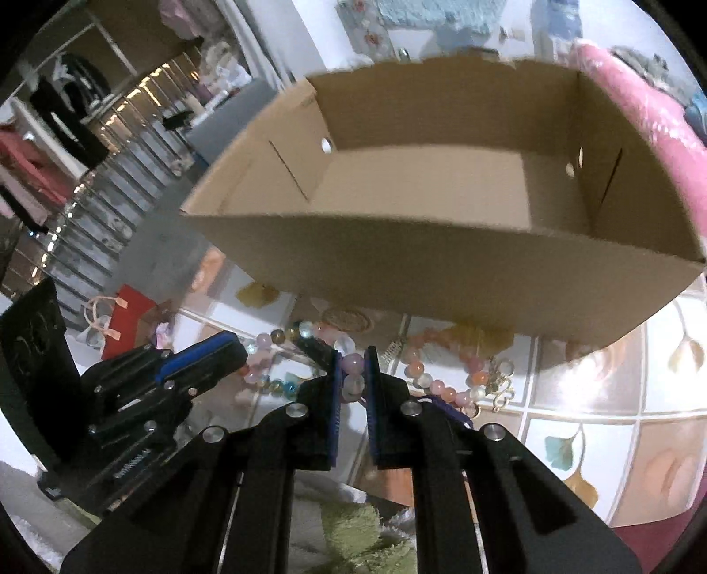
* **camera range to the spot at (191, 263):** 115.9 centimetres
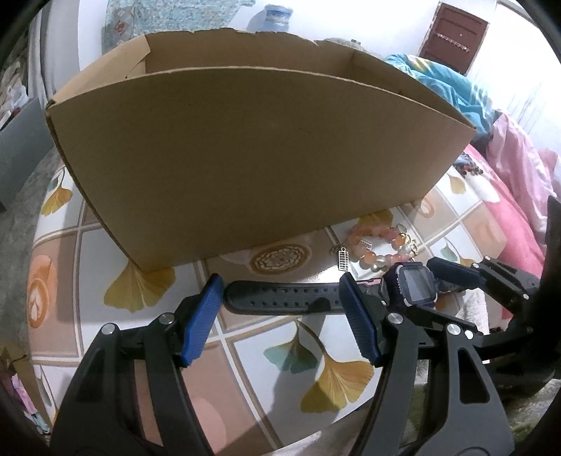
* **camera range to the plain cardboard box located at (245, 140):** 6.6 centimetres
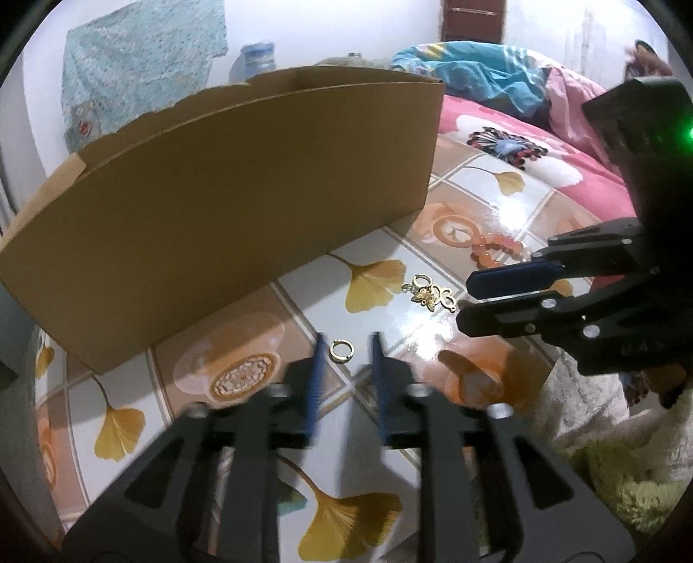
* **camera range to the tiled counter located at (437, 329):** 14.6 centimetres
